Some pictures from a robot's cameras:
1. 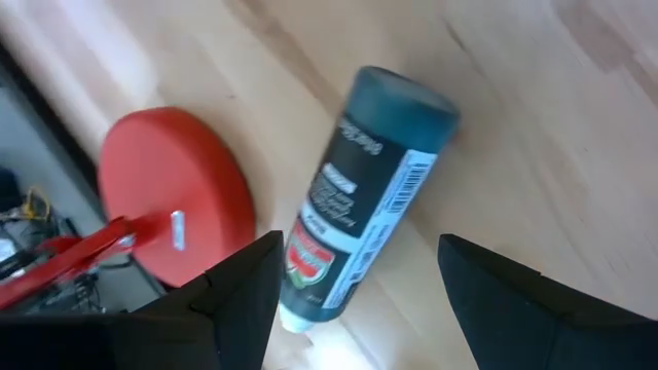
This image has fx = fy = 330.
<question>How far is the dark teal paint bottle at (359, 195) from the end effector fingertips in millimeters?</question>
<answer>~40 mm.</answer>
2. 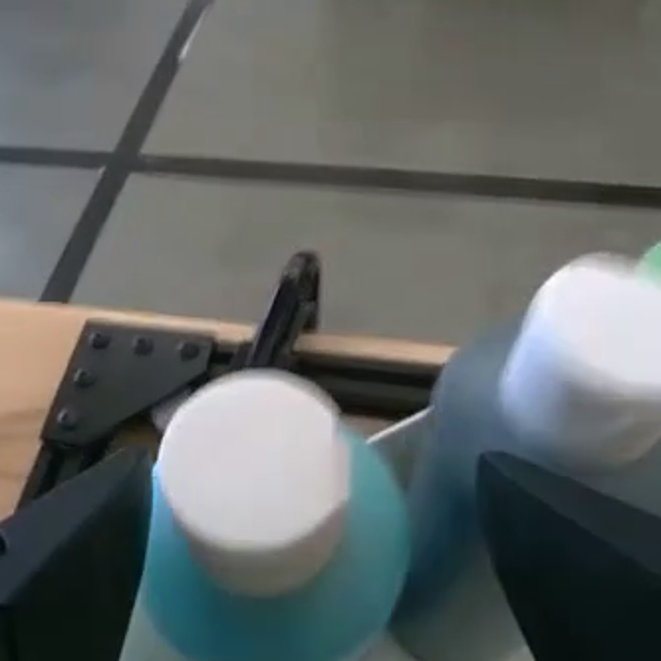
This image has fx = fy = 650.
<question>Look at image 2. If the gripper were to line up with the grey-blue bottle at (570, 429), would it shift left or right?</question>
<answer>Right.</answer>
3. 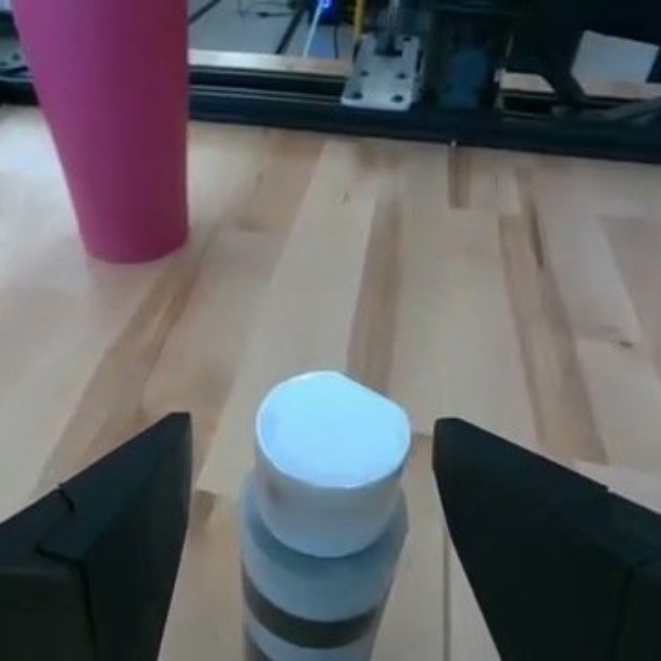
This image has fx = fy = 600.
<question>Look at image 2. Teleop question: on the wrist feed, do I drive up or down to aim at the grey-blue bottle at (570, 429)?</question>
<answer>Up.</answer>
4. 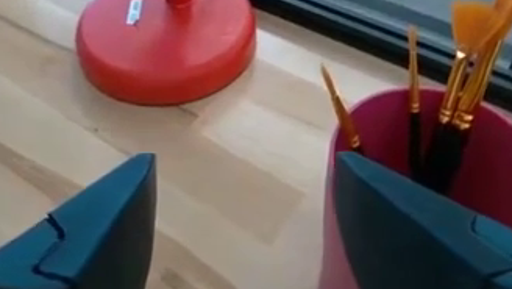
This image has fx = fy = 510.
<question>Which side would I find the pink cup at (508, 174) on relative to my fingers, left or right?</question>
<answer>Right.</answer>
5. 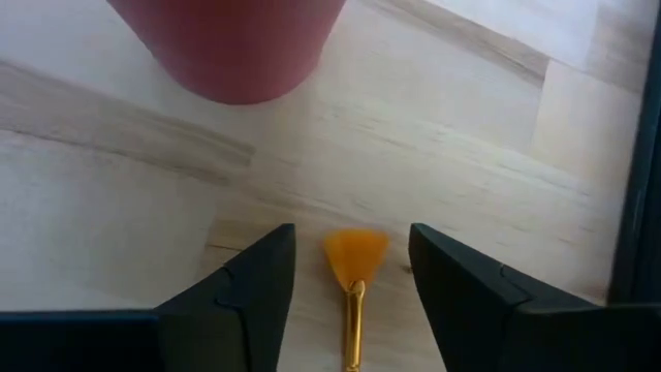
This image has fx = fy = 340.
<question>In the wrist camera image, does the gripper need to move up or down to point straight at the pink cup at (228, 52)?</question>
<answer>Up.</answer>
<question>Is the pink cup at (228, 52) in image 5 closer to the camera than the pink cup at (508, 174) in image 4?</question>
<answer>Yep.</answer>
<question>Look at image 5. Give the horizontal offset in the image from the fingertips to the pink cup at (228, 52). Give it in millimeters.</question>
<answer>32 mm left.</answer>
